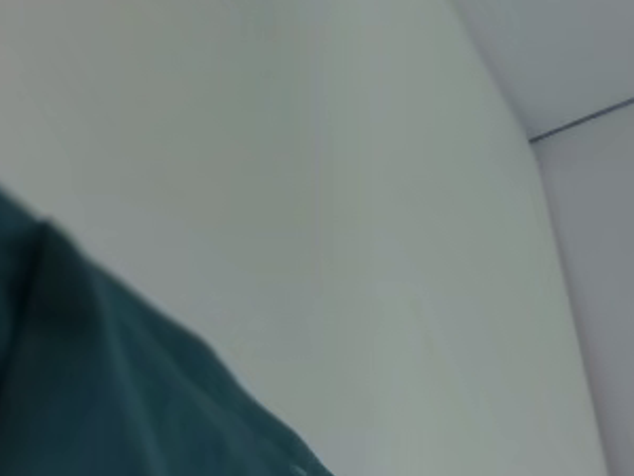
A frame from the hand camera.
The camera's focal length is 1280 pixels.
distance point (260, 339) and point (15, 170)
[cm]
=> 14.5 centimeters
Camera-to-point (168, 51) range? [cm]
=> 48.6 centimeters
delta depth point (491, 121) vs point (225, 161)? [cm]
=> 59.3 centimeters
